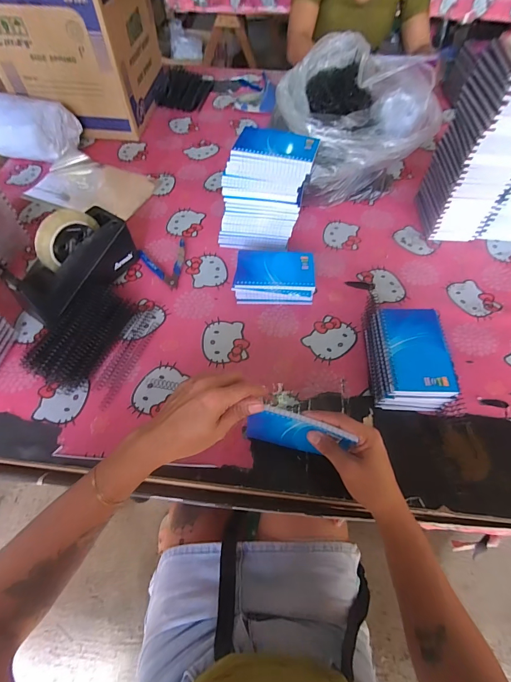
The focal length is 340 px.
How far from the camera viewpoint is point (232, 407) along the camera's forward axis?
371 mm

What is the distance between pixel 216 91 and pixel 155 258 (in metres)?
0.693

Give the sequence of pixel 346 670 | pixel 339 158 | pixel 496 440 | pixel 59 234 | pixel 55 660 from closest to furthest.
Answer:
pixel 346 670 < pixel 496 440 < pixel 59 234 < pixel 339 158 < pixel 55 660

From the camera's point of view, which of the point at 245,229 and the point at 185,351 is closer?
the point at 185,351

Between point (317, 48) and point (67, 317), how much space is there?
26.70 inches

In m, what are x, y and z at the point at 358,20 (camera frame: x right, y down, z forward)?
(0.316, -0.984, 1.032)

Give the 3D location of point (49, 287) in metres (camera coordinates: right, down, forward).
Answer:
(-0.320, -0.083, 0.521)

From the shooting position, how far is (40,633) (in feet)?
3.423

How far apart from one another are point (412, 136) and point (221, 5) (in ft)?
5.741

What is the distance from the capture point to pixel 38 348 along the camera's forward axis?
1.670 feet

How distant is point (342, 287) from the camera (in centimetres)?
60.3

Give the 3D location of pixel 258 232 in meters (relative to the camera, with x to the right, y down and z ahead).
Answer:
(0.005, -0.203, 0.630)

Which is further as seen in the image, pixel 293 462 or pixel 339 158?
pixel 339 158

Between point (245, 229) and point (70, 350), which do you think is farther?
point (245, 229)

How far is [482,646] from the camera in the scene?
335mm

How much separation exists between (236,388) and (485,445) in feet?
1.171

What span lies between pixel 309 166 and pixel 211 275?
243mm

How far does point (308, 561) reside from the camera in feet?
1.577

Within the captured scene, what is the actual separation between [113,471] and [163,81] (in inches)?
42.22

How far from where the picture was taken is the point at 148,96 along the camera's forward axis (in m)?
0.932

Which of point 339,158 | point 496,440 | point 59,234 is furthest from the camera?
point 339,158

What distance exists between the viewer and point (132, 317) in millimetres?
560

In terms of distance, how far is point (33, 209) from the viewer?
2.401 ft
